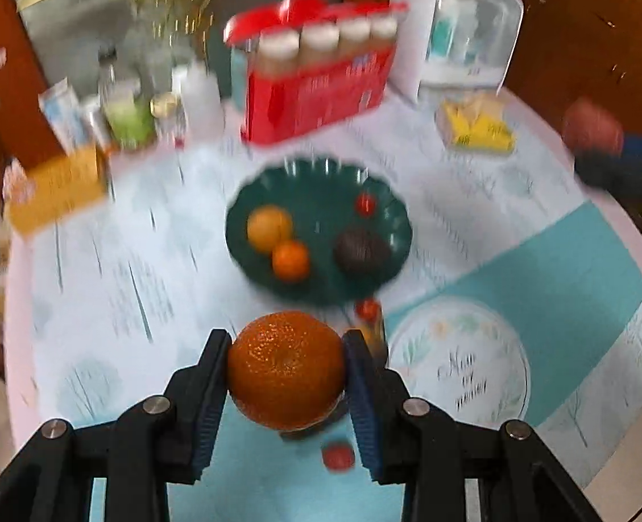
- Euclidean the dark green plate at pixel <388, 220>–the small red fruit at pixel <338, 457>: 30 cm.
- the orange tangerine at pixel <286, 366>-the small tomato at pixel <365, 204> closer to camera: The orange tangerine.
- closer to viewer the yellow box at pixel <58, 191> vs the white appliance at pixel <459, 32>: The yellow box.
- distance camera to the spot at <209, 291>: 41 cm.
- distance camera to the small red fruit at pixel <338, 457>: 30 cm.
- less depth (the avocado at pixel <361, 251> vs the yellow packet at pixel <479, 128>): The avocado.
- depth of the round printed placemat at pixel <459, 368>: 38 cm.
